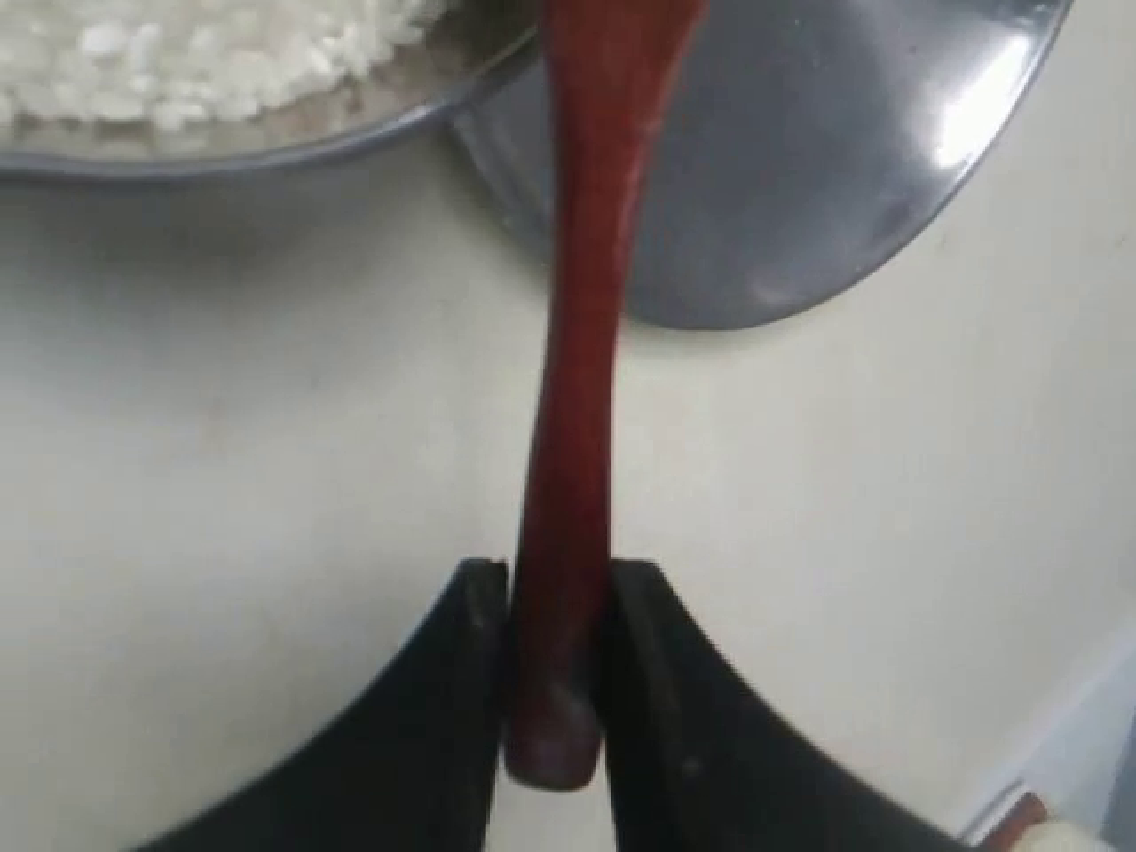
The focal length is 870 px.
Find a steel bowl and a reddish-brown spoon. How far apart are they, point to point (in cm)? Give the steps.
Steel bowl: pixel (483, 43), depth ≈ 10.3 cm
Reddish-brown spoon: pixel (613, 48), depth ≈ 9.5 cm
Difference across the image ≈ 1.5 cm
Depth difference = 10.3 - 9.5 = 0.8 cm
Total distance = √(difference across the image² + depth difference²) = √(1.5² + 0.8²) = 1.7 cm
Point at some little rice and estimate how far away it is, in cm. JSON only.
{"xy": [171, 63], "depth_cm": 8.7}
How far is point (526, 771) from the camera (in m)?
0.11
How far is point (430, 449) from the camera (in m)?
0.21
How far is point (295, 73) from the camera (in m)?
0.10
